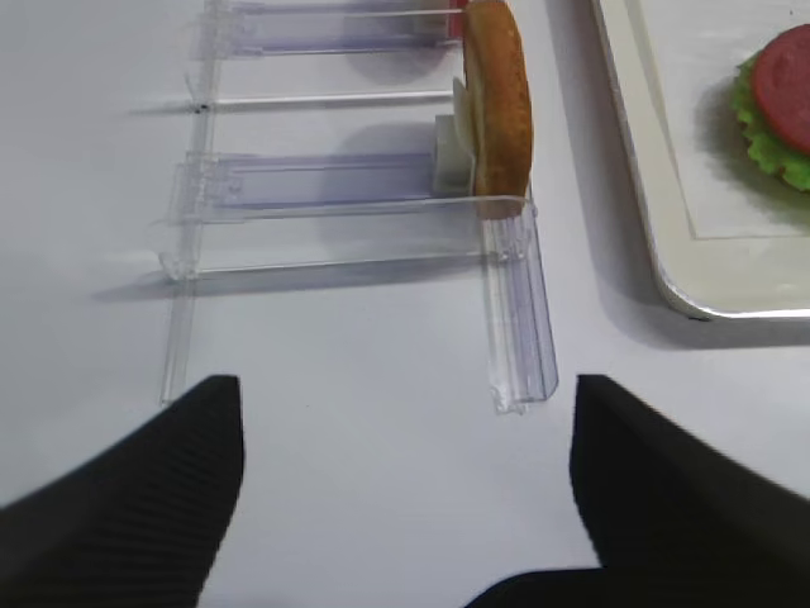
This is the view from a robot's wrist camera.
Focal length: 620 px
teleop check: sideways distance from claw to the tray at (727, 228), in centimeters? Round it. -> Should be 17 cm right.
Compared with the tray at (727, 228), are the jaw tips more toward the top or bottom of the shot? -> The jaw tips are nearer the bottom of the shot than the tray at (727, 228).
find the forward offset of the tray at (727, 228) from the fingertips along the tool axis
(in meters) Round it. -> About 0.20 m along the axis.
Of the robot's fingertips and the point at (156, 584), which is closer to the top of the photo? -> The robot's fingertips are closer to the top edge than the point at (156, 584).
